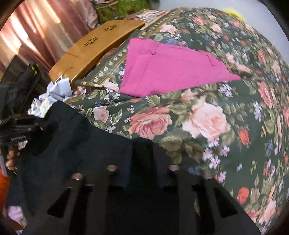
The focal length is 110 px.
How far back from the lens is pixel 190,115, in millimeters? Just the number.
126
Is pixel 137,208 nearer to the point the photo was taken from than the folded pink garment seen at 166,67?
yes
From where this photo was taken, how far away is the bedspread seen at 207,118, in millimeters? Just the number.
116
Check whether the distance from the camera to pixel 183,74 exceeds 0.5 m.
no
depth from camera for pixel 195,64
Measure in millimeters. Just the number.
215
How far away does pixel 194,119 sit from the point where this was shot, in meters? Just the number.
0.122
